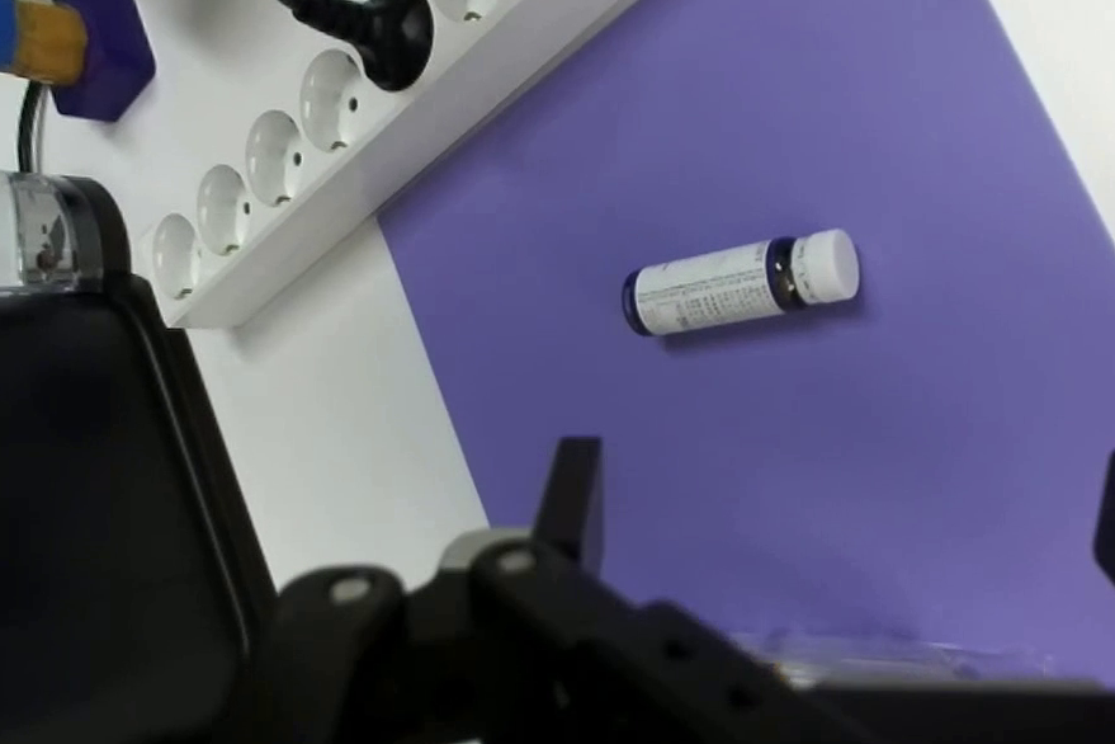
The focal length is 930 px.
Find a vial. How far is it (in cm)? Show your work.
Position in the image: (783, 274)
Edge pixels: (623, 309), (857, 259)
Size in pixels = √((857 − 623)² + (309 − 259)²) = 239 px
Physical size ≈ 8.1 cm
Distance from the camera = focal length × physical size ÷ size in pixels = 930 × 8.1 ÷ 239 = 31.5 cm
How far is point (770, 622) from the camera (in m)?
0.325
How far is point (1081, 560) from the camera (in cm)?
27.1
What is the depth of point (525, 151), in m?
0.367
